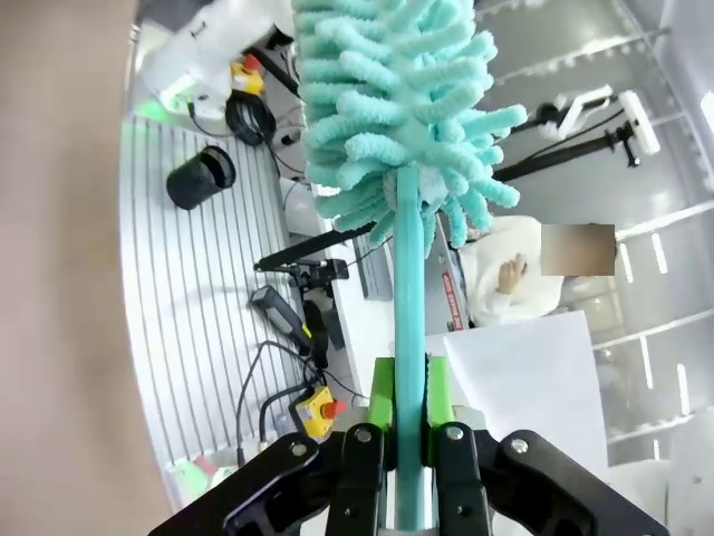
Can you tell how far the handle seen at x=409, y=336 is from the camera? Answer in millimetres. Looking through the camera, the handle seen at x=409, y=336 is about 126mm away.
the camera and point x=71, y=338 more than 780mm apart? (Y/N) N
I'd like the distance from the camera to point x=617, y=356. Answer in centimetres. Point x=617, y=356 has a depth from the camera of 208.9cm.
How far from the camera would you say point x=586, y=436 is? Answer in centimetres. Point x=586, y=436 appears at a camera distance of 68.5cm.
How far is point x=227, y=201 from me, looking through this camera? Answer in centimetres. Seen from the camera, point x=227, y=201 lies at a depth of 78.3cm.
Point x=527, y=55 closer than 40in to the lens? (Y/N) N
